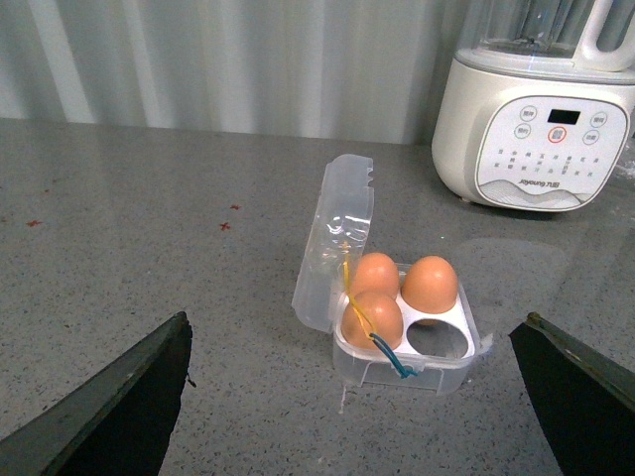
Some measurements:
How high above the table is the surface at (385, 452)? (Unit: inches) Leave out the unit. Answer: 0.0
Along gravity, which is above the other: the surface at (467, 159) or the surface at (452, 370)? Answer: surface at (467, 159)
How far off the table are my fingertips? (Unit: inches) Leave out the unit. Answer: 6.2
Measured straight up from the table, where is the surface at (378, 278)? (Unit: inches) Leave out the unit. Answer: 2.0
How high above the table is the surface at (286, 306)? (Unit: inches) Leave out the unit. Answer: 0.0
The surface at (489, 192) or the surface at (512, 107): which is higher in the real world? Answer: surface at (512, 107)
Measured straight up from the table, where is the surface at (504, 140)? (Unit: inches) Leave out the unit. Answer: 4.0
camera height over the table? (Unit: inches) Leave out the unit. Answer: 9.0
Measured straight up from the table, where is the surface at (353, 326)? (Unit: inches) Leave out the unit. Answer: 1.7
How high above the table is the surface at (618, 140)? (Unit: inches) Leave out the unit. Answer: 4.4
